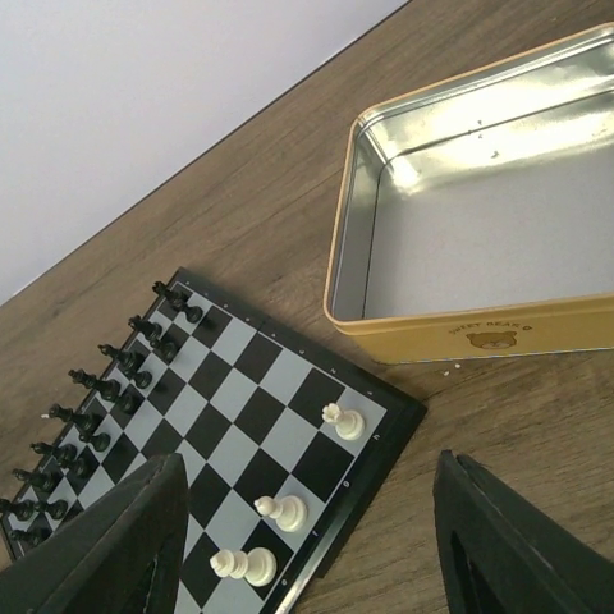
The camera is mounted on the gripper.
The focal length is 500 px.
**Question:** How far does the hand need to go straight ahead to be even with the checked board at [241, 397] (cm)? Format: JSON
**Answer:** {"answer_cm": 22.4}

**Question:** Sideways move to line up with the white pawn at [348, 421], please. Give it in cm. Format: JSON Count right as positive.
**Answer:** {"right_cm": 2.3}

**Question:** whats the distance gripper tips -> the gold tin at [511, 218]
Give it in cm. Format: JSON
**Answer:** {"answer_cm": 28.3}

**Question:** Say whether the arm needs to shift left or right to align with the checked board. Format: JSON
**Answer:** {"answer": "left"}

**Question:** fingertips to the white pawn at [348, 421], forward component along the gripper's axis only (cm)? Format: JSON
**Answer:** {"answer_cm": 16.2}

